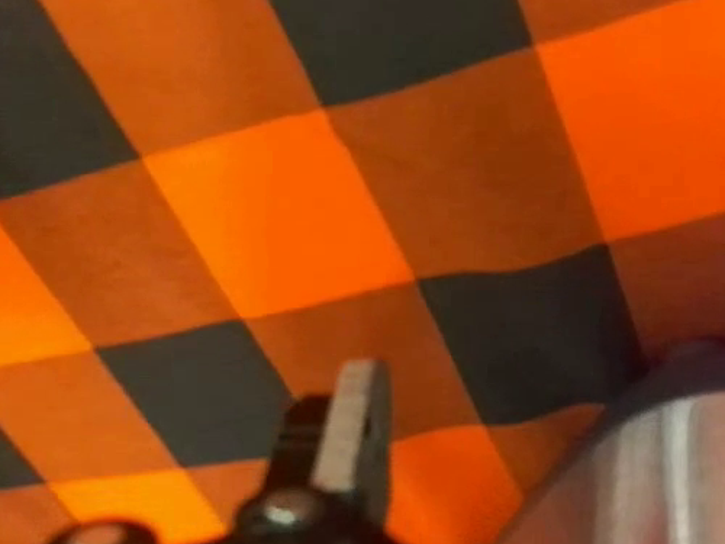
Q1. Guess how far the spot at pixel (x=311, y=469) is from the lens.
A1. approx. 13.1 cm

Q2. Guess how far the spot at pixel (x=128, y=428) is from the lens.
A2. approx. 26.0 cm

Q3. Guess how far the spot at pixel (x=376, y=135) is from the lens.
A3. approx. 19.3 cm

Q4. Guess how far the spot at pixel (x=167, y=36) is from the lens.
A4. approx. 19.4 cm

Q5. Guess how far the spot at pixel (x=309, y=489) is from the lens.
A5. approx. 11.8 cm

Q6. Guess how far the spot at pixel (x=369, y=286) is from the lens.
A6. approx. 21.4 cm

